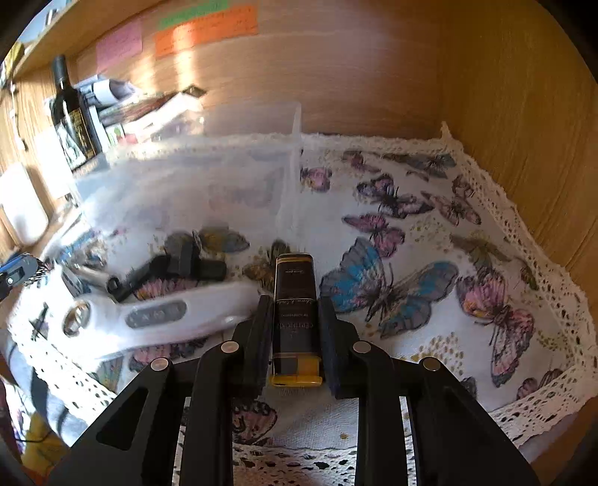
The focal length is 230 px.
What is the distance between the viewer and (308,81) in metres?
0.32

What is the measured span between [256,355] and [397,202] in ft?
0.66

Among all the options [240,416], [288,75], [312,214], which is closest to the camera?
[240,416]

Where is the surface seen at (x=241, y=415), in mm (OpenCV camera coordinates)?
(-26, 84, 92)

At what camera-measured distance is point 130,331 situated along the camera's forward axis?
4.11 inches

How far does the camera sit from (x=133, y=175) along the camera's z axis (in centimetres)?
29.4

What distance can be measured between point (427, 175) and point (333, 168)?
0.13m

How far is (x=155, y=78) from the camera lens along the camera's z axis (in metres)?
0.30

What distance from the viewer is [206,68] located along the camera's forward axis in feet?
0.99

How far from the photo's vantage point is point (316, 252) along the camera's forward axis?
170 mm

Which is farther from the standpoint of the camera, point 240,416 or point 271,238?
point 271,238

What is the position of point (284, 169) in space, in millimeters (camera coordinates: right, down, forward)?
(-11, -94, 268)

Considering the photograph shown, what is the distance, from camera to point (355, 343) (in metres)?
0.08

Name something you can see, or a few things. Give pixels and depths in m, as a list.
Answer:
- black clip [179,267]: 0.140 m
- white thermometer [157,314]: 0.115 m
- black-and-yellow lighter [295,318]: 0.110 m

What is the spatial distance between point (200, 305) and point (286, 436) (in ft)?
0.28

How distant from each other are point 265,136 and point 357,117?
0.17 metres

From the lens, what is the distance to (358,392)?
6.5 centimetres

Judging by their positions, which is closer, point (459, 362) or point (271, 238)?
point (459, 362)
